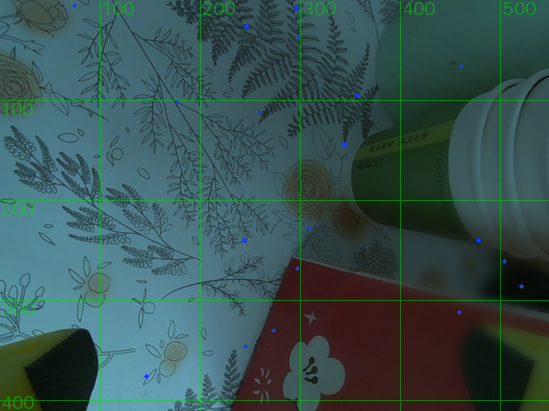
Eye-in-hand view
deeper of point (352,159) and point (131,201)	point (352,159)
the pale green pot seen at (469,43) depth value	9 inches
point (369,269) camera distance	11 inches
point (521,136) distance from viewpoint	6 inches
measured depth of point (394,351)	6 inches
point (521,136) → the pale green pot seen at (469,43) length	4 inches
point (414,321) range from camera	6 inches
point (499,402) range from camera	3 inches
